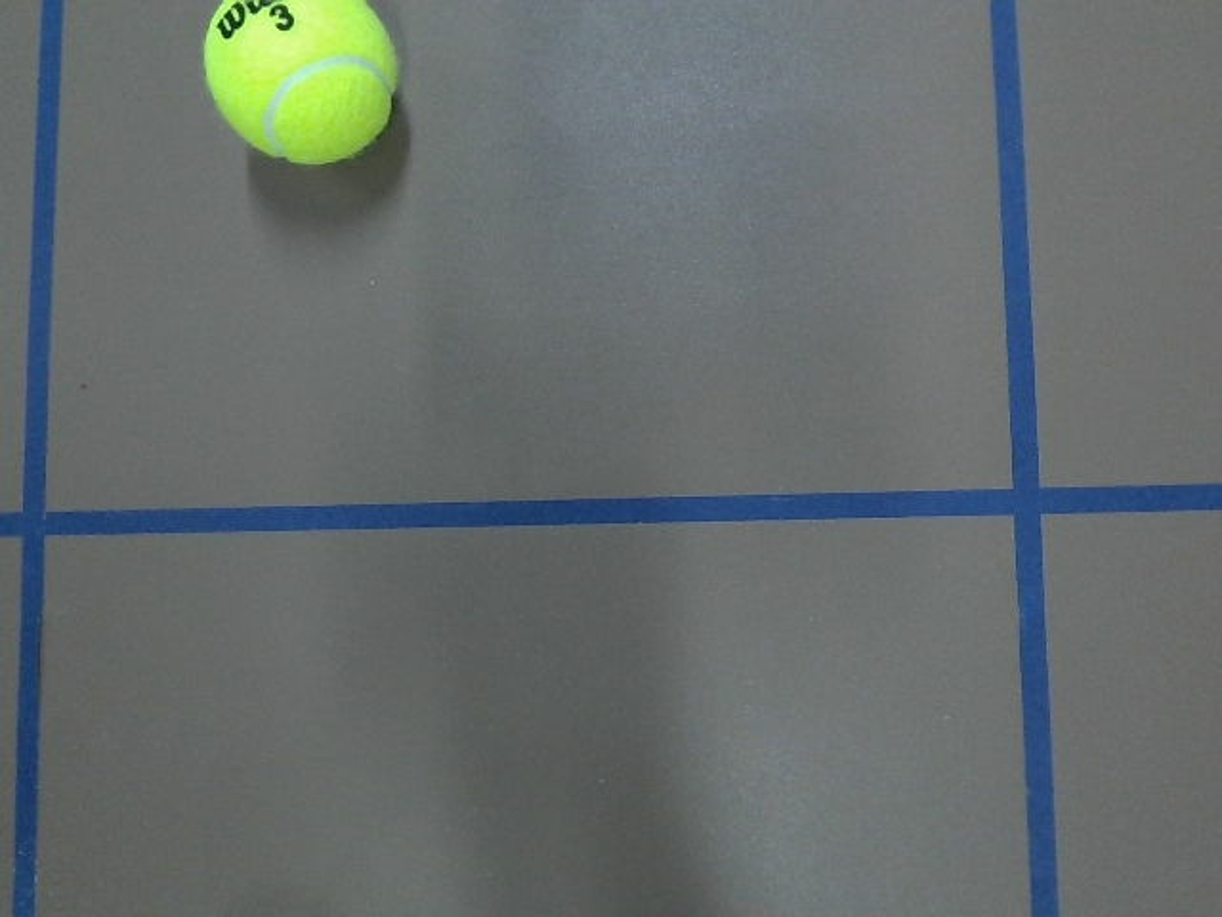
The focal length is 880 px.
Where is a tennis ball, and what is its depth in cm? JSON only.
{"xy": [302, 71], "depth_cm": 30.8}
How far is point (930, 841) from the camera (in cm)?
33.6
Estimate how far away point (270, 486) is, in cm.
36.3
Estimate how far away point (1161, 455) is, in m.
0.337
